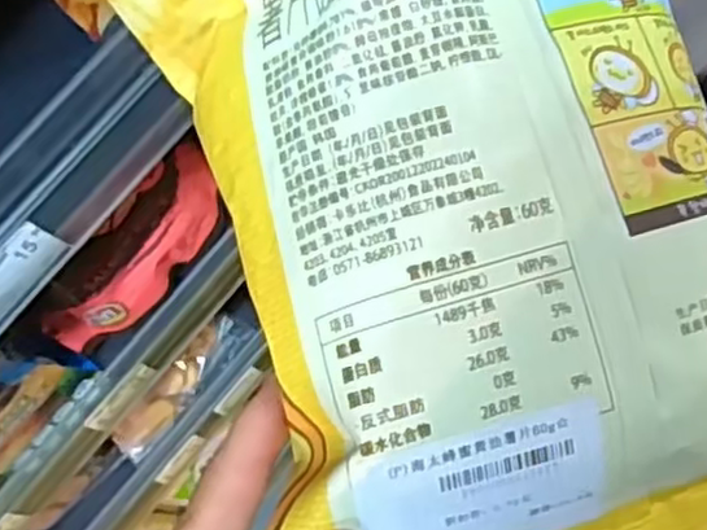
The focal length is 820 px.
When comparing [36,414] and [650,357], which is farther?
[36,414]

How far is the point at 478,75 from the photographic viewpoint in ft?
0.635

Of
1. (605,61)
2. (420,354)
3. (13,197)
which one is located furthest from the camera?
(13,197)

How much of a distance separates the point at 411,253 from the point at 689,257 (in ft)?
0.227

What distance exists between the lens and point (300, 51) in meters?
0.204

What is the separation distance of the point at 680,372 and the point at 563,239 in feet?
0.142

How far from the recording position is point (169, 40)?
0.237 m

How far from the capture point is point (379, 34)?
0.641ft

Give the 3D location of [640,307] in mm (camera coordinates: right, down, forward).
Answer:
(69, 10, 190)

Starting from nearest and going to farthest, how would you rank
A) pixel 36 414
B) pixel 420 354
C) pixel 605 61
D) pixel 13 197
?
pixel 420 354, pixel 605 61, pixel 13 197, pixel 36 414

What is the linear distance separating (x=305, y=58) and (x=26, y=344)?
0.522m

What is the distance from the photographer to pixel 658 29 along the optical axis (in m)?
0.211

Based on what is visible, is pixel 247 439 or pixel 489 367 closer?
pixel 489 367

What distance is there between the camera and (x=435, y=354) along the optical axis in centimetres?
18.2

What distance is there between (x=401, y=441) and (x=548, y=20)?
4.34 inches

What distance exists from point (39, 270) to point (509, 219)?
34.9cm

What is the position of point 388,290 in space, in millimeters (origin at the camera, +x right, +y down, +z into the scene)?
(9, 6, 185)

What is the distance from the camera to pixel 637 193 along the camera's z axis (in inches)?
7.63

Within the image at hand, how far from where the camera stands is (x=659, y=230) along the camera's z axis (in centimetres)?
19.3

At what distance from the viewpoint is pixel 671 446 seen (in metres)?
0.197

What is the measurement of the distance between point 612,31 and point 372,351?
10.4cm

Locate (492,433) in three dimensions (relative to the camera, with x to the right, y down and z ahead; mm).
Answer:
(32, 38, 185)
